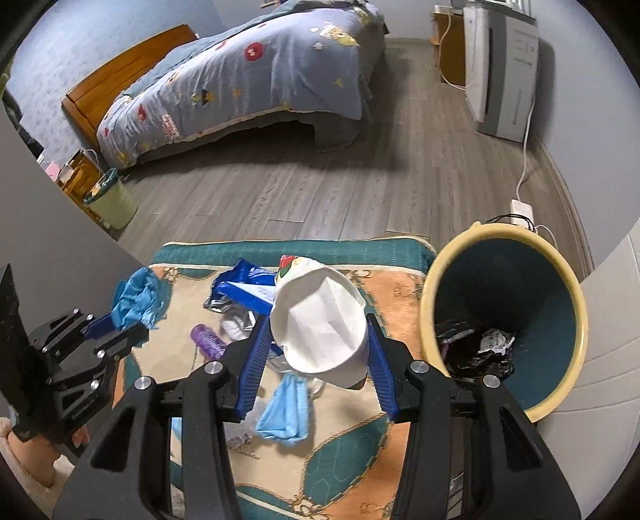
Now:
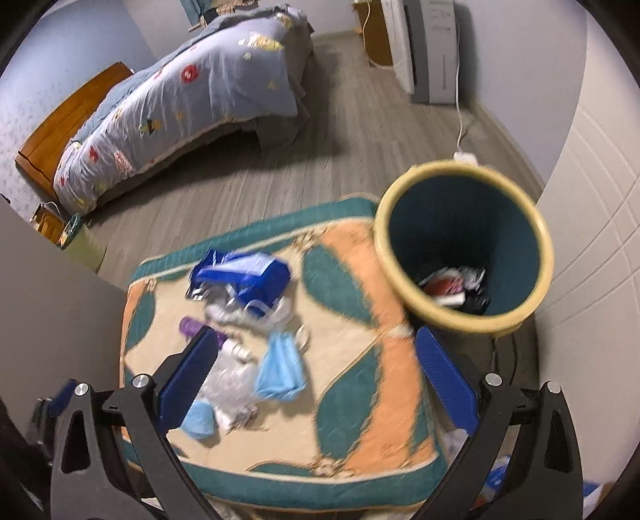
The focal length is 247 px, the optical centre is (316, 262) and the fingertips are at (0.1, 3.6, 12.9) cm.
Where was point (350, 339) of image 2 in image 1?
[365, 400]
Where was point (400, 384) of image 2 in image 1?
[399, 454]
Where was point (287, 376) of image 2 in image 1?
[291, 423]
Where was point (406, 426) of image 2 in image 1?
[390, 492]
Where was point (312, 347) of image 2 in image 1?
[324, 396]
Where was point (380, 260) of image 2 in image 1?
[418, 324]
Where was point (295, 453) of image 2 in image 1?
[278, 487]
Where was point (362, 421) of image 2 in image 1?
[352, 477]
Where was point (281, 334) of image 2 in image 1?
[296, 378]
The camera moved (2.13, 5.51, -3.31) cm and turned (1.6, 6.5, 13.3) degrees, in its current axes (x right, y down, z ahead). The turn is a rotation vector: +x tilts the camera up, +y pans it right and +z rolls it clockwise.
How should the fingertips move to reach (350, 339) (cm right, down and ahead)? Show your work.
Same point in image 1: (365, 400)
Lens distortion: too large to triangulate
Estimated depth ≈ 26.7 cm
Right of the camera ≈ 3.8 cm
Down from the camera ≈ 8.7 cm
From the fingertips = (right, down, depth) - fingertips = (3.8, 8.7, 26.7) - (0.1, 3.6, 12.9) = (3.7, 5.1, 13.8) cm
Between the fingers? no
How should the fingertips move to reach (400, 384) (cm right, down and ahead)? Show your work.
Same point in image 1: (399, 454)
Lens distortion: too large to triangulate
Estimated depth ≈ 22.8 cm
Right of the camera ≈ 8.8 cm
Down from the camera ≈ 13.0 cm
From the fingertips = (right, down, depth) - fingertips = (8.8, 13.0, 22.8) - (0.1, 3.6, 12.9) = (8.7, 9.4, 9.9) cm
Between the fingers? no
